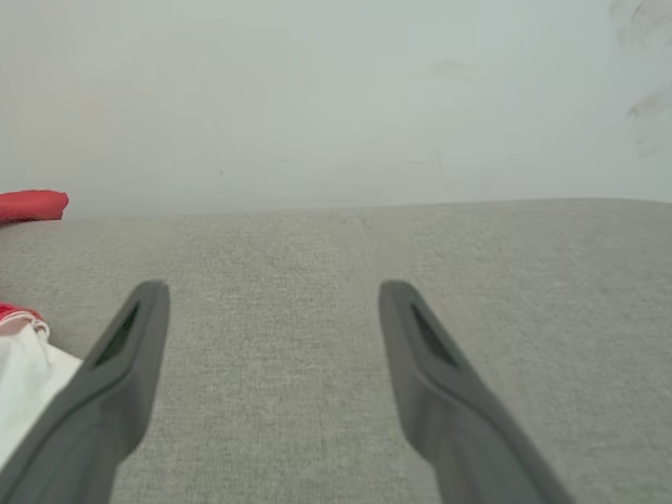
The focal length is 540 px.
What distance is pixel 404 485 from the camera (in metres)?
0.195

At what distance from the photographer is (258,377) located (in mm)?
237

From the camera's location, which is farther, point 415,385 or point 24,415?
point 24,415

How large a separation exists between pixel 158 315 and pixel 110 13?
485 millimetres

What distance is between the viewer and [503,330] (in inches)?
10.78

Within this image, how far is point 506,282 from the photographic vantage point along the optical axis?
12.35 inches

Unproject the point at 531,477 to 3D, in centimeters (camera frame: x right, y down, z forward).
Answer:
(2.4, 2.8, 6.9)

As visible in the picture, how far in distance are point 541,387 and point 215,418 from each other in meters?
0.142

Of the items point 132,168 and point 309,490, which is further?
point 132,168

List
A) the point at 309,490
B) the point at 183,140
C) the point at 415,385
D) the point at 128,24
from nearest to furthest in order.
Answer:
the point at 415,385, the point at 309,490, the point at 128,24, the point at 183,140

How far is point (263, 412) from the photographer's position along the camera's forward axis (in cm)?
22.0

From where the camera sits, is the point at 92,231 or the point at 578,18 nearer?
the point at 92,231

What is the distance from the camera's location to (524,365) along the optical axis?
0.252 metres

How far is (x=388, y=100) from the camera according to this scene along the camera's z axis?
54.1 cm

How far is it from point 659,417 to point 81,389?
0.235 m

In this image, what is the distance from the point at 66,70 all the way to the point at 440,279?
1.388 ft

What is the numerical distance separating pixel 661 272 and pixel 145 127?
1.501ft

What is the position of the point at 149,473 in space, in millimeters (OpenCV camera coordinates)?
(-71, 84, 191)

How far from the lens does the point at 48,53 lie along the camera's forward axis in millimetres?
489

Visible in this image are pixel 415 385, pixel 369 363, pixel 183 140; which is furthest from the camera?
pixel 183 140

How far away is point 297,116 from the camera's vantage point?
0.541 m

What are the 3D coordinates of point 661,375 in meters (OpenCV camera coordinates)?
(0.145, 0.055, 0.252)

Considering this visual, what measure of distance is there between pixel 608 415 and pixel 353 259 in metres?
0.158
